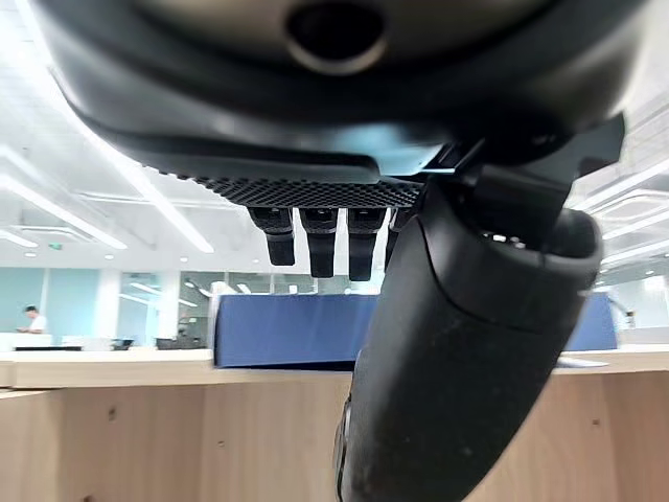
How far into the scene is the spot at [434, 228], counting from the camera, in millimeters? Depth: 60 mm.
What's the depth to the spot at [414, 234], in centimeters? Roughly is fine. Roughly 7 cm.
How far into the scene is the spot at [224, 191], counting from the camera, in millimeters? I'd estimate 84 mm.
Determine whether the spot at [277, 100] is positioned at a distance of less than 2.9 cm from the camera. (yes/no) No
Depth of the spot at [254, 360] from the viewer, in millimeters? Its depth is about 185 mm.
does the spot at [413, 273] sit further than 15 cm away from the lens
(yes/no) No
